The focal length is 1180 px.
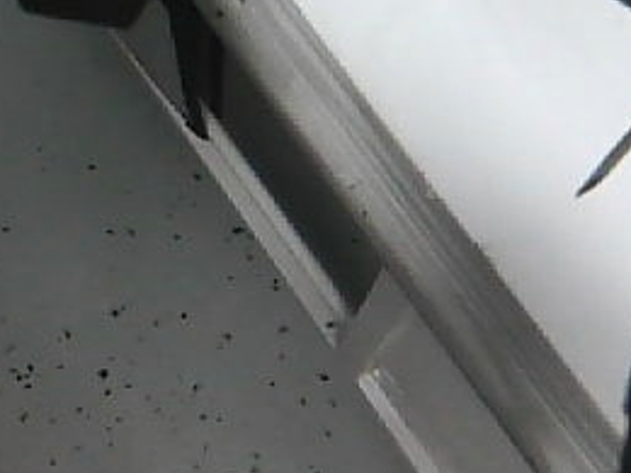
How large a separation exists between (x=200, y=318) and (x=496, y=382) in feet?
3.061

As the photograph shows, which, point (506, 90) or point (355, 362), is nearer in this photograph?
point (506, 90)

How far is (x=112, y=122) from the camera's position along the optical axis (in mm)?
1220

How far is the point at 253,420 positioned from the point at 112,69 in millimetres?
388

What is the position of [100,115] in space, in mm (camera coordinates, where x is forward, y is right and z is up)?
(1221, -224, 126)

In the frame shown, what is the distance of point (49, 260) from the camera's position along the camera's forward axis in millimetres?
1190

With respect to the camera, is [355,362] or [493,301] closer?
[493,301]

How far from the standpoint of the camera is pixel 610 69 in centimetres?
24.3

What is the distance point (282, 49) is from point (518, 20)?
59 mm

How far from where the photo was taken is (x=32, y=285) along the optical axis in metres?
1.185

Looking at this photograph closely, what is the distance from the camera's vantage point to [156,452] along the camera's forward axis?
3.793 feet

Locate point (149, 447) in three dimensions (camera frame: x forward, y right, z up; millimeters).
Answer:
(1156, -159, -200)

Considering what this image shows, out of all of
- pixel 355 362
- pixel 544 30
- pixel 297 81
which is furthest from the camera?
pixel 355 362

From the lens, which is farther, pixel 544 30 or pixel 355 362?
pixel 355 362

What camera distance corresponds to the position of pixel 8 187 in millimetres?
1203

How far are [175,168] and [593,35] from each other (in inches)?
39.05

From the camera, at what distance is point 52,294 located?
1184mm

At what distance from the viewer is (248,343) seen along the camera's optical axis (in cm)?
118.2

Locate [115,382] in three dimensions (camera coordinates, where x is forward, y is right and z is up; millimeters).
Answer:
(1169, -195, -141)

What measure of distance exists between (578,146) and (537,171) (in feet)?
0.034

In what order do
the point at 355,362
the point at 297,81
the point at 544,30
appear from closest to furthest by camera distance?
the point at 544,30 < the point at 297,81 < the point at 355,362

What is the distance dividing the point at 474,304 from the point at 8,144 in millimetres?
1013

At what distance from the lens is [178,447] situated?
1157 millimetres
